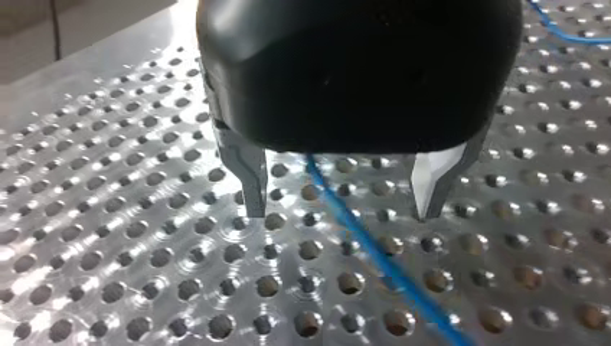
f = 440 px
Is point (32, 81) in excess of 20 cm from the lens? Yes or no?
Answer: yes
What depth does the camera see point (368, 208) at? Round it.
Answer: roughly 17 cm
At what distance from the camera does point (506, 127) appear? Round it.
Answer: roughly 19 cm
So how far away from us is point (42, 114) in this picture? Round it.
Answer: roughly 25 cm
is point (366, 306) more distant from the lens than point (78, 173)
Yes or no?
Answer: no
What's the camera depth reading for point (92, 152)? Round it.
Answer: roughly 22 cm
